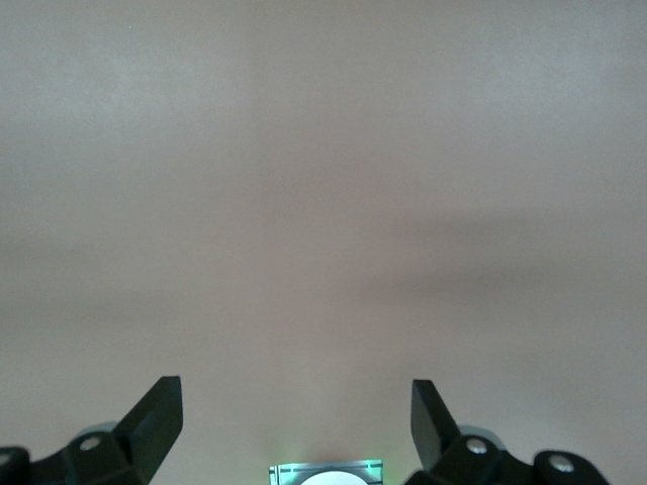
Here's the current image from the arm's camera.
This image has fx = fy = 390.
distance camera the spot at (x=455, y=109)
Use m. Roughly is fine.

Depth: 0.52 metres.

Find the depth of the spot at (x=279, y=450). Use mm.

The spot at (x=279, y=450) sits about 658 millimetres away.

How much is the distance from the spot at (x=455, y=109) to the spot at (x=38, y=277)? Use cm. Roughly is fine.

About 63 centimetres.

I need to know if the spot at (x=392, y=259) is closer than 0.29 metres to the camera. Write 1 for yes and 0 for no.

0

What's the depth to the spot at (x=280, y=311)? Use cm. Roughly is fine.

59 centimetres from the camera.

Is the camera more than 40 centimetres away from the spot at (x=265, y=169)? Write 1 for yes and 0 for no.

1

